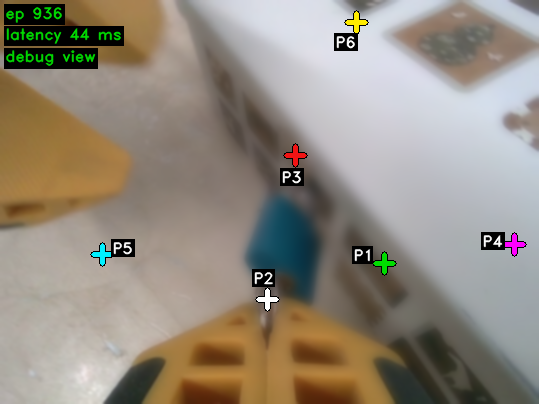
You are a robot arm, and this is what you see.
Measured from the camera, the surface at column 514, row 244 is 7.9 cm away.
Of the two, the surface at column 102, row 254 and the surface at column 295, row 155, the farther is the surface at column 102, row 254.
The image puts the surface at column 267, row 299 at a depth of 8.4 cm.
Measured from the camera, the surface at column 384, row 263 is 9.6 cm away.
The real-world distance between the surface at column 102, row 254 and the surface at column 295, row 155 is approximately 12.1 cm.
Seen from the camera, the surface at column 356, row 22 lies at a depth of 12.4 cm.
